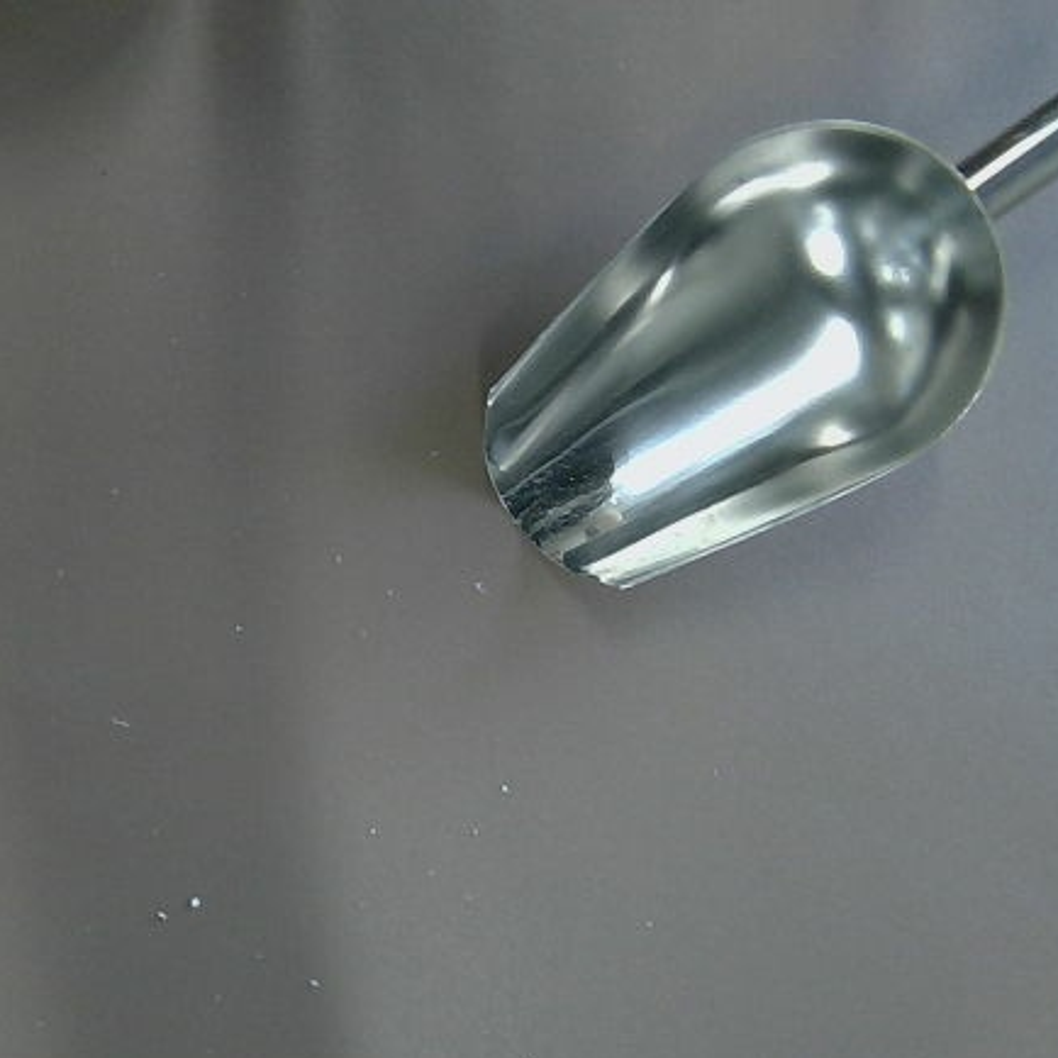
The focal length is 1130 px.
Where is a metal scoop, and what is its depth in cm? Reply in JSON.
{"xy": [752, 342], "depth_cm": 31.5}
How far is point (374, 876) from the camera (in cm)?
35.0
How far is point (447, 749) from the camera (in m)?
0.35
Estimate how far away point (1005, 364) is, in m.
0.34
